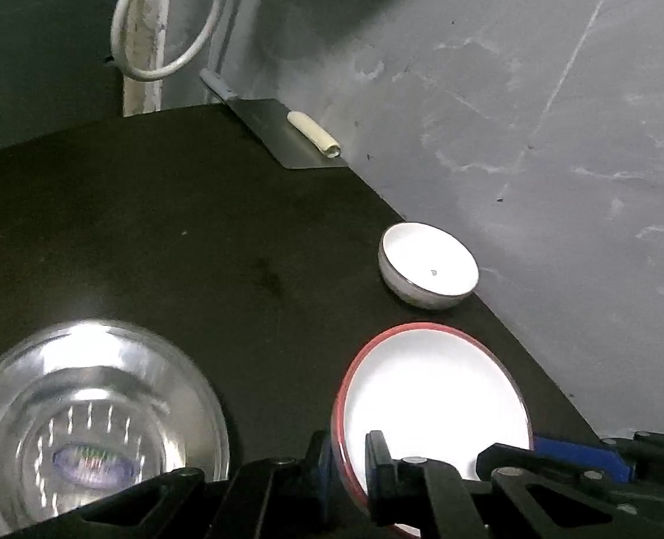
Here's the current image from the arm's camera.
Input: Is the separation between the red-rimmed bowl at (438,396) and the camera under 30 cm?
Output: yes
Input: Estimate the real-world distance between the dark tabletop at (121,238) and the white bowl at (429,273). Measure in centimetres. Number only.
Output: 27.2
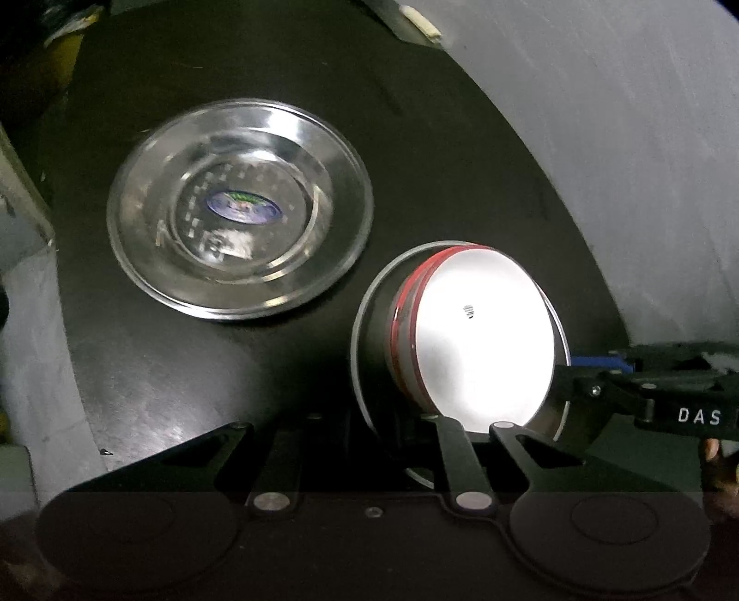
Input: Is the separation between the black table at (185,378) and the camera under 30 cm?
Output: yes
Input: Estimate the real-world distance between the blue sticker at (241,208) and the point at (415,192). Measure in centimetres. Number only.
Output: 13.9
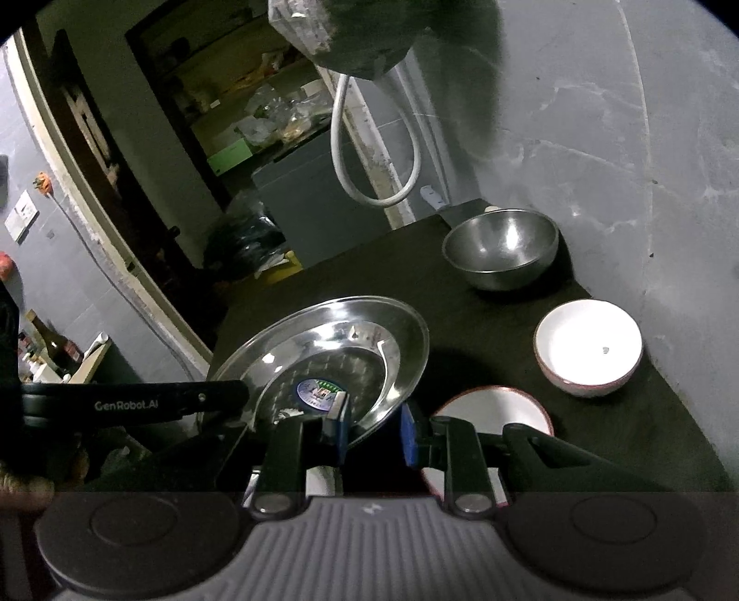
Input: Is the separation between the point at (660,410) and the camera under 10 cm?
Output: no
Input: Estimate the real-world distance between the dark table at (462,318) and the blue sticker at (317,394). Measure in centimetres. Number only.
Output: 18.5
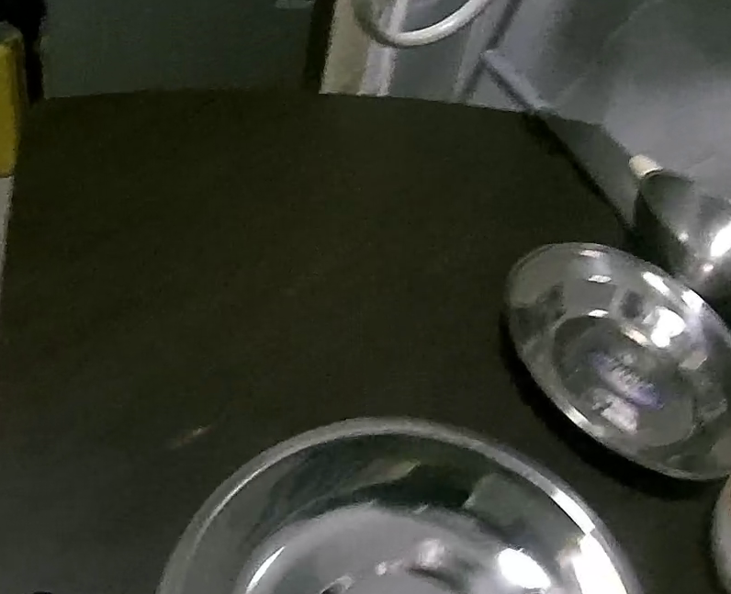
Input: Is the separation between the point at (424,5) and the camera under 35 cm?
Output: no
Input: Estimate the real-world distance between the dark table at (245,282) and the point at (691,170). Measure in centimetres. Number only.
Output: 37.5
